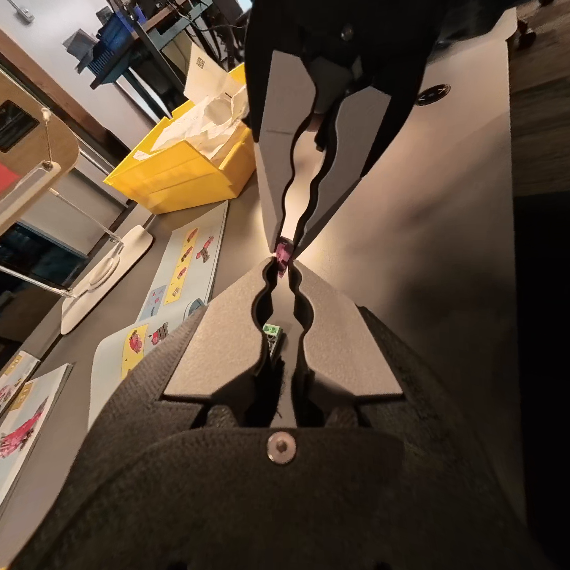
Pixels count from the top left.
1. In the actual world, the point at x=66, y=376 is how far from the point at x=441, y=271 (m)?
0.459 m
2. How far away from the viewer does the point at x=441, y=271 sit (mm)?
160 mm
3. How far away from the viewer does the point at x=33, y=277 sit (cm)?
324.2 cm
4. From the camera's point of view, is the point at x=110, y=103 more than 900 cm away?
no
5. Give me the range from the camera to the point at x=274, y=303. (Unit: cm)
21.7 cm
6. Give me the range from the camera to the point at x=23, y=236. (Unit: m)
3.224 m
